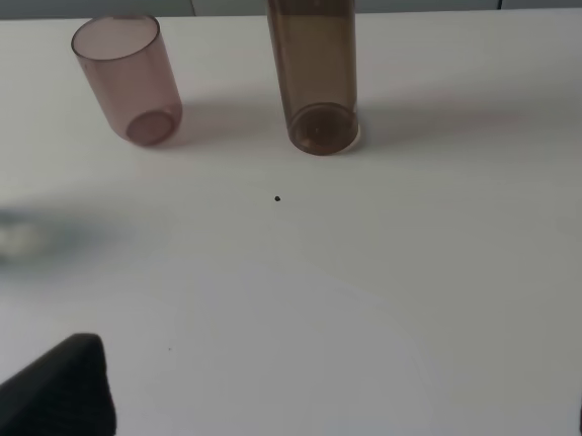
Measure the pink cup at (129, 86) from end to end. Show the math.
Actual span ~ 10.4 cm
Opposite edges: (110, 17), (146, 146)
Span in pixels = sqrt((146 - 110)**2 + (146 - 17)**2) = 134 px
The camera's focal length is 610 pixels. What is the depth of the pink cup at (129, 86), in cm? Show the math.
Depth = focal length * actual span / span in pixels = 610 * 10.4 / 134 = 47.3 cm
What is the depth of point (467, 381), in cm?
35.6
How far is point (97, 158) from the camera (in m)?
0.51
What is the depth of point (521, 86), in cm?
52.0
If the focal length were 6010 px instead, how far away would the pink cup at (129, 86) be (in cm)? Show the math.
Depth = focal length * actual span / span in pixels = 6010 * 10.4 / 134 = 466.4 cm
